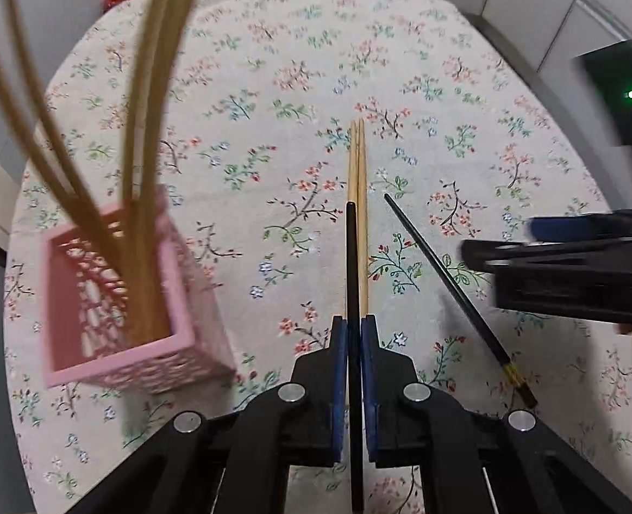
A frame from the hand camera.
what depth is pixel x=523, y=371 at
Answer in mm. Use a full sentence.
Relative to the camera, pixel x=523, y=371 sits at a depth of 192 millimeters.
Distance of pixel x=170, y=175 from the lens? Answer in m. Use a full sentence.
The range from the camera to pixel x=170, y=175 is 0.260 meters.
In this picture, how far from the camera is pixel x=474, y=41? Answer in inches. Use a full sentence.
Relative to the camera, pixel x=474, y=41 sits at a depth of 14.4 inches.
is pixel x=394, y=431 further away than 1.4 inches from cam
yes
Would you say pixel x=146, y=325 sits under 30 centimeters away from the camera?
yes
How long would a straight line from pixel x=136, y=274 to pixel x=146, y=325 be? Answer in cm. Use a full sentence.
The straight-line distance between pixel x=136, y=274 and pixel x=146, y=325 is 2.9 centimeters.
